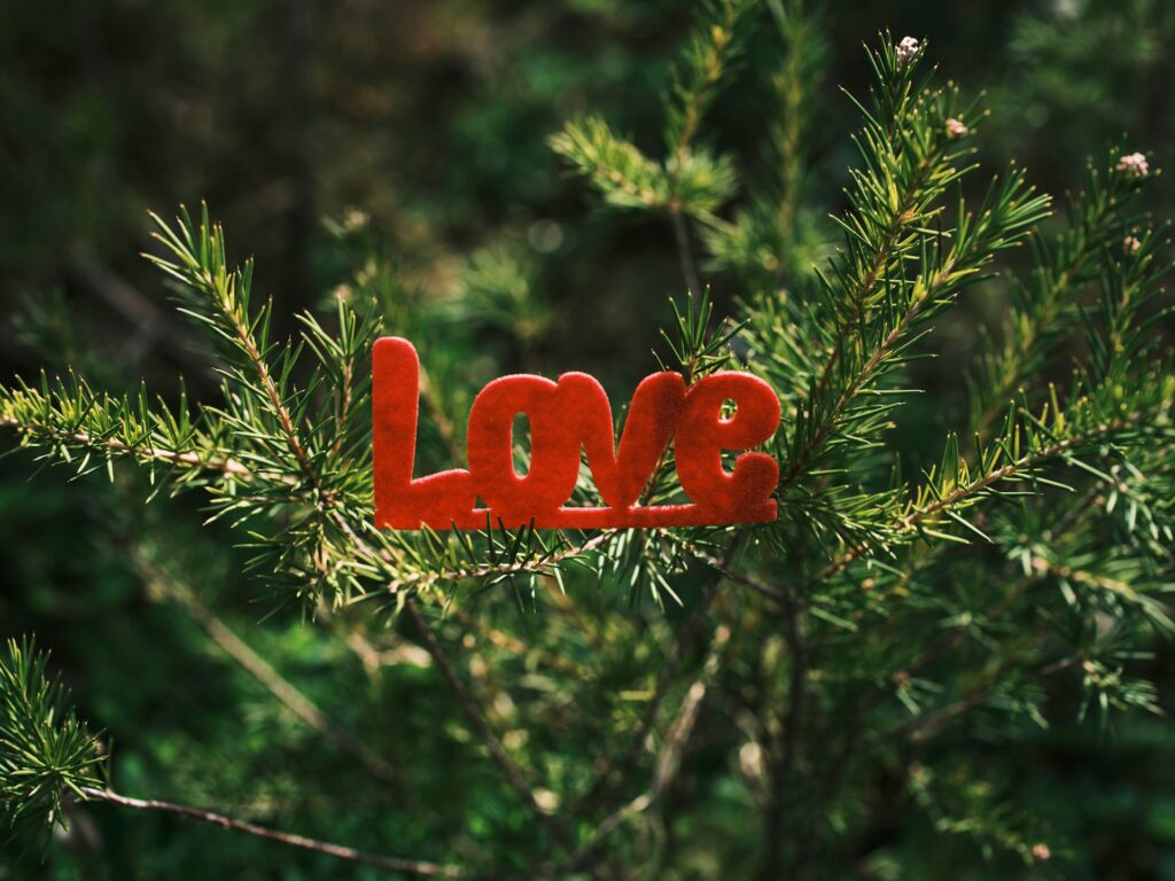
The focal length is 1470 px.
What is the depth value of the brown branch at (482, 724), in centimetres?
~41.2 centimetres

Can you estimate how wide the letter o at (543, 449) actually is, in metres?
~0.026 metres

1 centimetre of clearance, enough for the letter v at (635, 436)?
no

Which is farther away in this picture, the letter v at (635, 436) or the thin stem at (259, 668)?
the thin stem

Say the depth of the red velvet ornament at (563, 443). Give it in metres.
~0.353 metres

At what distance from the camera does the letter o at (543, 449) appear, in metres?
~0.352 metres

